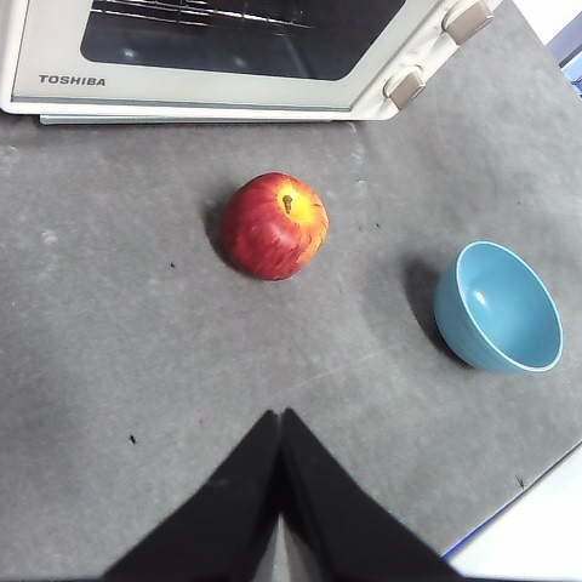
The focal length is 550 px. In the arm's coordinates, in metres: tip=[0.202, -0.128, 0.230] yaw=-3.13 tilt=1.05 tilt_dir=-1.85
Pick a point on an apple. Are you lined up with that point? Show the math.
Apple: at (274, 226)
Where the gripper would land if lowered straight down: (96, 574)
Gap right in the picture: about 0.065 m
Gap up in the picture: about 0.204 m
Picture right, in the arm's axes = (cos(yaw), sin(yaw)) = (cos(-3.13), sin(-3.13)) = (-1.000, -0.012)
Picture up, in the arm's axes = (-sin(yaw), cos(yaw)) = (0.012, -1.000)
Move = gap right * picture right + gap up * picture up = 0.065 * (-1.000, -0.012) + 0.204 * (0.012, -1.000) = (-0.063, -0.205) m
Goal = tip + move = (0.202, -0.128) + (-0.063, -0.205) = (0.139, -0.333) m
Distance to move = sqrt((-0.063)^2 + (-0.205)^2) = 0.214 m
Lined up (within 0.02 m)? 0.214 >= 0.02, so no
